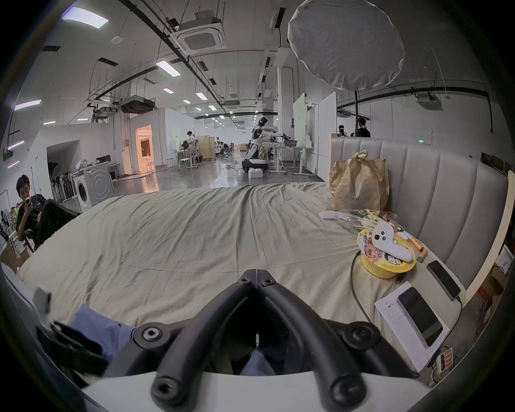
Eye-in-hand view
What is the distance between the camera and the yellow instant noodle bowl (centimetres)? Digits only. 25.5
